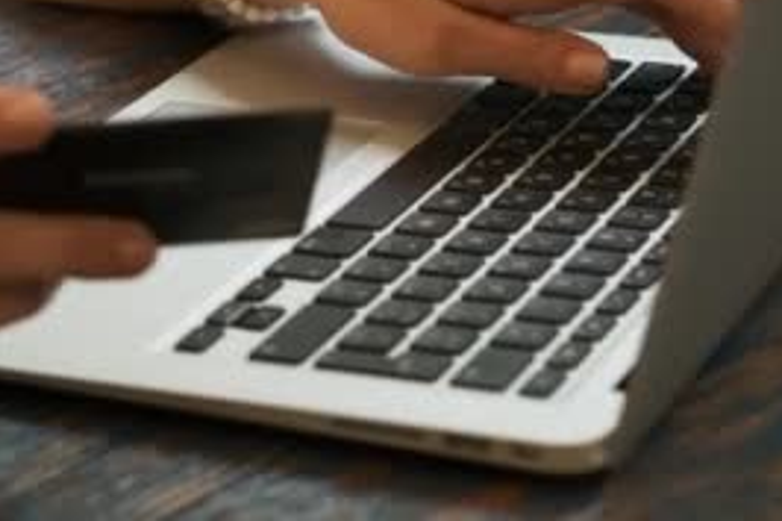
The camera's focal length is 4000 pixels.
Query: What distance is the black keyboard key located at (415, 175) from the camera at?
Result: Depth: 1.212 m.
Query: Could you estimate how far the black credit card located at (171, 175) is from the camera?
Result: 0.990 m.
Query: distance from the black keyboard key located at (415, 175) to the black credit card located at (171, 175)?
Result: About 0.231 m, straight-line.
